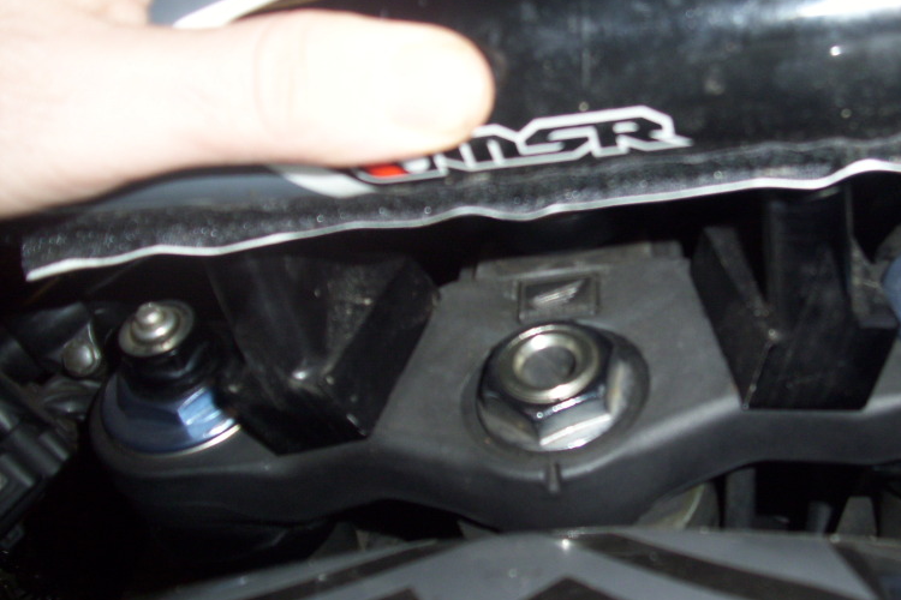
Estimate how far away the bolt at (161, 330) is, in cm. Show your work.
Opposite edges: (120, 328), (193, 328)
True size ≈ 1.9 cm
Size in the image = 193 − 120 = 73 px
Focal length ≈ 1210 px
Distance = focal length × true size / size in the image = 1210 × 1.9 / 73 = 31.5 cm
